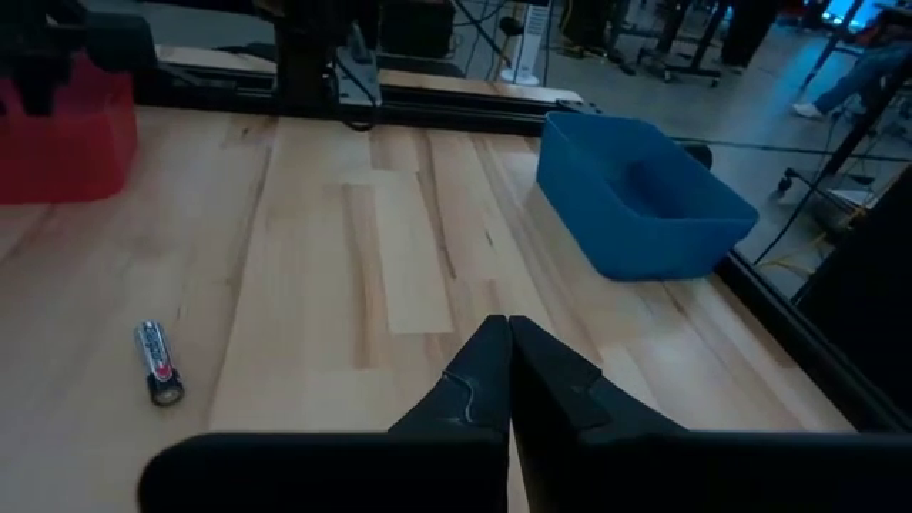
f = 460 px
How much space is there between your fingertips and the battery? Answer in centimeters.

From the end effector fingertips to the battery it is 19.9 cm.

